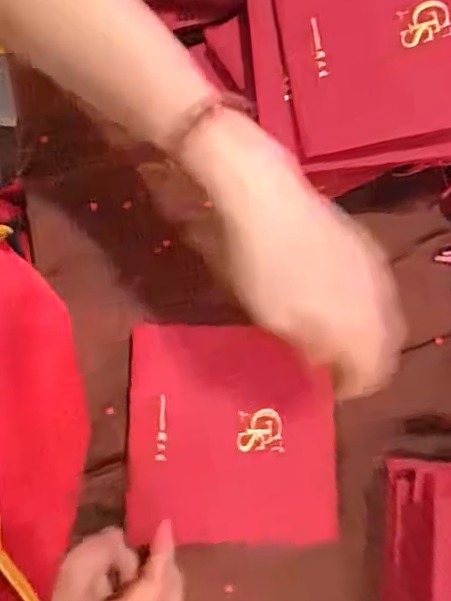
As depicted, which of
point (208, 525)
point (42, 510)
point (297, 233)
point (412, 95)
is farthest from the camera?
point (208, 525)

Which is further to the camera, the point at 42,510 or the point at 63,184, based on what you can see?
the point at 63,184

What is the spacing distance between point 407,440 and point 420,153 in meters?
0.20

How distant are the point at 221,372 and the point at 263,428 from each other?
4.6 centimetres

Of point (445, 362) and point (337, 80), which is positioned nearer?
point (337, 80)

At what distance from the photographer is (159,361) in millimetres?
373

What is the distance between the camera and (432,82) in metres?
0.32

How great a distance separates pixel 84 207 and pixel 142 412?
5.94 inches

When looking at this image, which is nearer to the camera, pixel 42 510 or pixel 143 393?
pixel 42 510

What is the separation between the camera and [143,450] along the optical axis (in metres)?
0.37

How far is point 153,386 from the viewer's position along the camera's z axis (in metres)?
0.37

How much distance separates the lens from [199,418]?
374 mm

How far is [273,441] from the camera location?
376 millimetres

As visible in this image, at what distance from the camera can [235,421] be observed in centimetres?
37.6

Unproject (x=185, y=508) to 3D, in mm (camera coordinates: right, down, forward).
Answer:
(-26, 133, 366)

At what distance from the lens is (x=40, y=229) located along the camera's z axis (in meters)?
0.38

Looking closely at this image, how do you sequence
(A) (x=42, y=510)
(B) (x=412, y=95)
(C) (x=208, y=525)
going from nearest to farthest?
(A) (x=42, y=510)
(B) (x=412, y=95)
(C) (x=208, y=525)

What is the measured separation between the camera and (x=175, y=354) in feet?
1.23

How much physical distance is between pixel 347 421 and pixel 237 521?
10.6 cm

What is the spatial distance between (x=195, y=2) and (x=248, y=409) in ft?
0.97

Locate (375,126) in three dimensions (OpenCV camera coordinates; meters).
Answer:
(0.095, -0.110, 0.324)

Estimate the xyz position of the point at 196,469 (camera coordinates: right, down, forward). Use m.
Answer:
(-0.020, 0.111, 0.371)

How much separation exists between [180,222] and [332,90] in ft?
0.47
